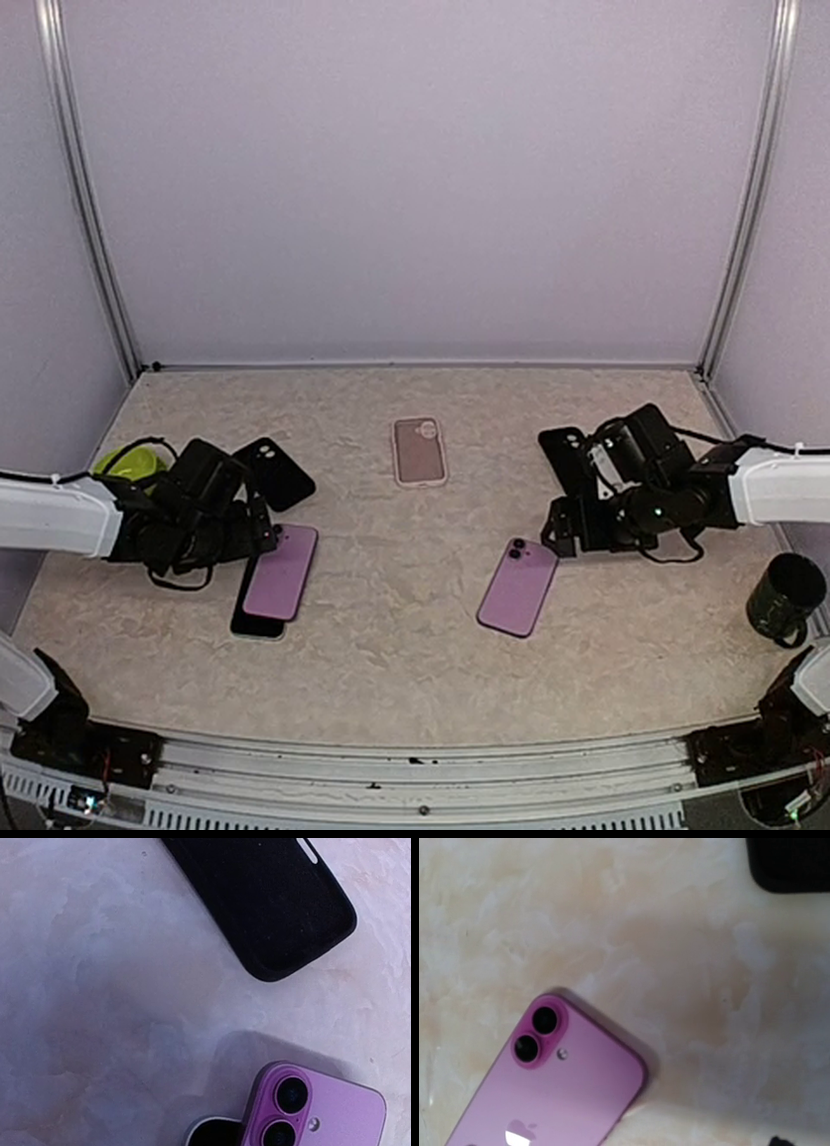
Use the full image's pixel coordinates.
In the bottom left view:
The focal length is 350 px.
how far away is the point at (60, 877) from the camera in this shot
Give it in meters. 0.148 meters
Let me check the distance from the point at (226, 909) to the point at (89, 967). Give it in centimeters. 6.8 centimeters
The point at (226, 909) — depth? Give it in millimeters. 162 millimeters
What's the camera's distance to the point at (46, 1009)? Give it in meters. 0.133 meters
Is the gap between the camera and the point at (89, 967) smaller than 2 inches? No
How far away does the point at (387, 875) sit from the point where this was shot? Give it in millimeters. 216 millimeters
